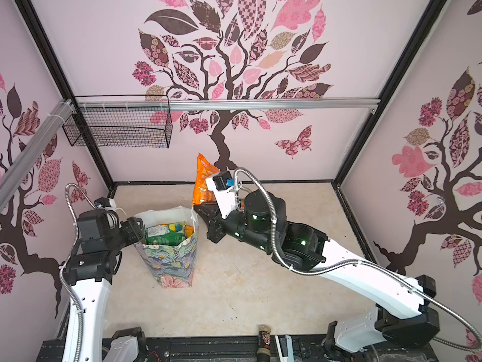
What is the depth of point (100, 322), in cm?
45.3
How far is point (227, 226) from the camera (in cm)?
50.1
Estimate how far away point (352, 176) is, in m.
1.204
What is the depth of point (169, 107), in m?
0.925
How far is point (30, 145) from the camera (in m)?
0.714
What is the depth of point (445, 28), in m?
0.724
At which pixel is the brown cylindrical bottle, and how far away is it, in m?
(263, 352), 0.732 m
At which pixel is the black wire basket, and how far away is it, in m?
(109, 120), 0.961 m
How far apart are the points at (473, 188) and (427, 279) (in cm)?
40.5
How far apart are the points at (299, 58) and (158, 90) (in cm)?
52.2
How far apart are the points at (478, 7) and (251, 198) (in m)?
0.804
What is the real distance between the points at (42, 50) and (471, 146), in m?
1.279
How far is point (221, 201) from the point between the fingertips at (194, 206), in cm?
11.2
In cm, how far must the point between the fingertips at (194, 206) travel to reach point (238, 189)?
15.1
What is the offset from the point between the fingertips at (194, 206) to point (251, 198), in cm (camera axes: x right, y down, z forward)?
11.5, -1.5, -15.1
